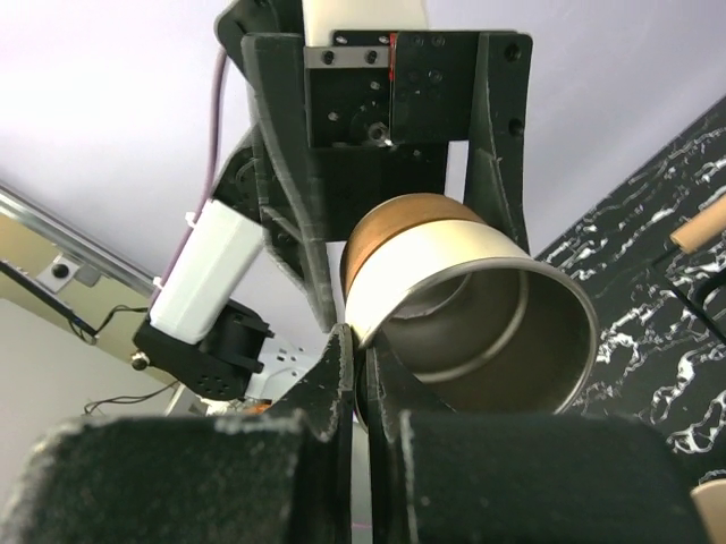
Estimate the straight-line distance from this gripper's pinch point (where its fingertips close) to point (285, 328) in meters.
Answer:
0.716

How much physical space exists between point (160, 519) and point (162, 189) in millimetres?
739

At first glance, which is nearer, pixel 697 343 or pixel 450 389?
pixel 450 389

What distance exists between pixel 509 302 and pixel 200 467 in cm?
15.4

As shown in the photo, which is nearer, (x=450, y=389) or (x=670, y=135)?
(x=450, y=389)

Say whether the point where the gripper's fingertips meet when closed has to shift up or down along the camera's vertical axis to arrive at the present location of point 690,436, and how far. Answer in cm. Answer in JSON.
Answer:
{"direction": "down", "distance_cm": 13.7}

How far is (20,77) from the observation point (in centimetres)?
59.5

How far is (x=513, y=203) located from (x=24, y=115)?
0.721 meters

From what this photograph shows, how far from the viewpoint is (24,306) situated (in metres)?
2.158

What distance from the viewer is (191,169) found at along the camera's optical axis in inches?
26.55

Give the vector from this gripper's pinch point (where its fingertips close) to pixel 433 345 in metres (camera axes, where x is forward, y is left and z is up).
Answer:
(0.031, -0.029, -0.008)

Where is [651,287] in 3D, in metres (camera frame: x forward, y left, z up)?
(0.556, -0.359, -0.013)

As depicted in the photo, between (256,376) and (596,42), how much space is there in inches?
25.60

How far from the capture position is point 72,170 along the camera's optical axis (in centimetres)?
66.0

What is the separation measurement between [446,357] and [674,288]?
1.603 feet

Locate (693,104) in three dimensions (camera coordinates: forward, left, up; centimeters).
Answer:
(67.9, -50.5, 26.7)

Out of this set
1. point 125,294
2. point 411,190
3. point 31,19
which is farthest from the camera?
point 125,294

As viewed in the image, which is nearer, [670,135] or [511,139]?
[511,139]

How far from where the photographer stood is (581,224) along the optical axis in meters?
0.718

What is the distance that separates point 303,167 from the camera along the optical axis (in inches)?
7.06

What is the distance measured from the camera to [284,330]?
84.7 centimetres

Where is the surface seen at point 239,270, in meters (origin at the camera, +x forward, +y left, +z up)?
(0.384, 0.110, 0.006)

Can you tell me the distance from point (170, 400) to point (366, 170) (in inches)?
28.41

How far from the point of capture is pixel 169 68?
0.604 metres

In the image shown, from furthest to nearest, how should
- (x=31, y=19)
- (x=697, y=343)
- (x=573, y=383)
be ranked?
(x=31, y=19) > (x=697, y=343) > (x=573, y=383)

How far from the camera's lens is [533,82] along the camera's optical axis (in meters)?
0.655

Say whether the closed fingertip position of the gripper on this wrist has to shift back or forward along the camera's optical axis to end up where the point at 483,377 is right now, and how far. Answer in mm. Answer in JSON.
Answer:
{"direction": "forward", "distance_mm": 22}
